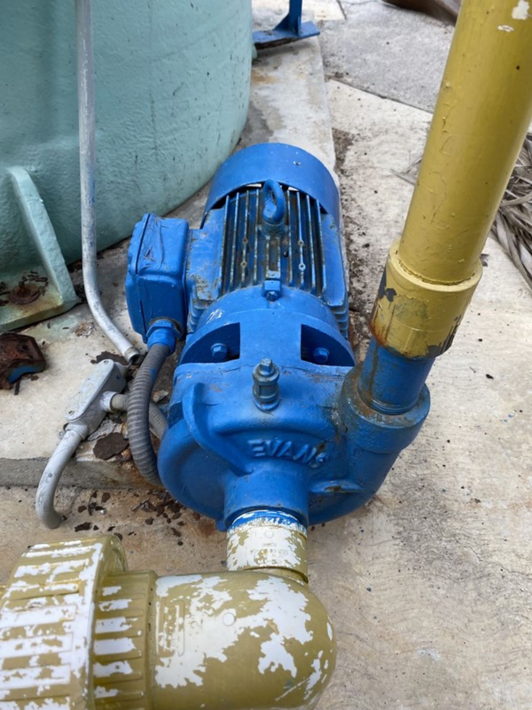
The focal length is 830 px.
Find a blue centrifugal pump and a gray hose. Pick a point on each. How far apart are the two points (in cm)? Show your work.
Blue centrifugal pump: pixel (262, 351), depth ~ 79.7 cm
Gray hose: pixel (142, 413), depth ~ 88.9 cm
Offset in the image plane ~ 14.5 cm
Depth offset = 88.9 - 79.7 = 9.2 cm
Total distance = sqrt(offset in the image plane**2 + depth offset**2) = sqrt(14.5**2 + 9.2**2) = 17.2 cm
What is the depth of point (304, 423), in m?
0.753
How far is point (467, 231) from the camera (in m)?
0.575
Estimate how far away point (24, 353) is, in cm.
108.3
